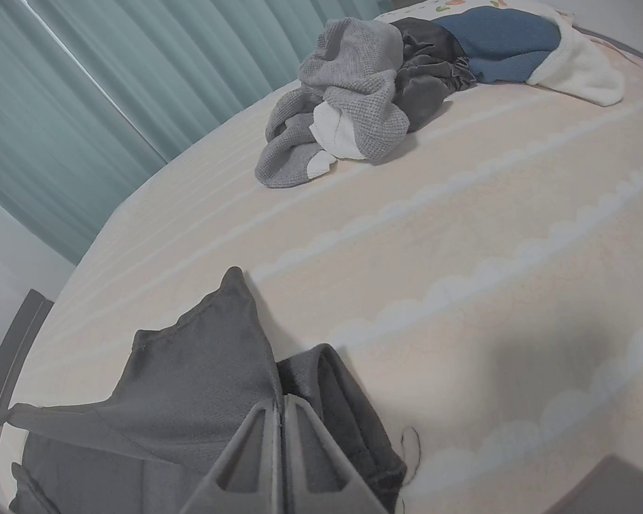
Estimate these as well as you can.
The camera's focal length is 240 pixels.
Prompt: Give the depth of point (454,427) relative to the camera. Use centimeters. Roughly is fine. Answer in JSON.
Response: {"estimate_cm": 8}

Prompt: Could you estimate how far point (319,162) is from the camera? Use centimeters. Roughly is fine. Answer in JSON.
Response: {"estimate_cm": 25}

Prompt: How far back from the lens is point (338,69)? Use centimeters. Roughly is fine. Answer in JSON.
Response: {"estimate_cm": 22}

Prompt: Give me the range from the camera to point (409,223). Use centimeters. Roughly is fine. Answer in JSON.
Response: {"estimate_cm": 16}

